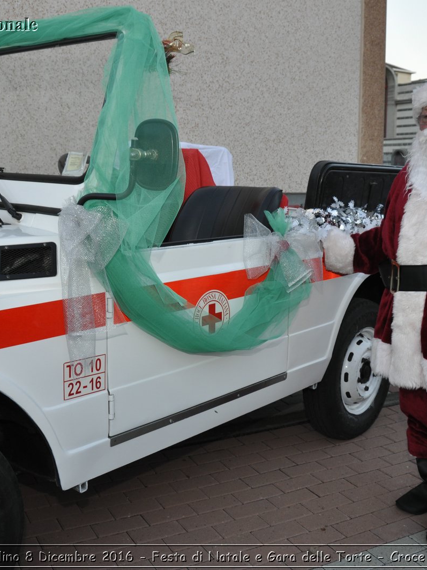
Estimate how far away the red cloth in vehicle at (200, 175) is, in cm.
434.4
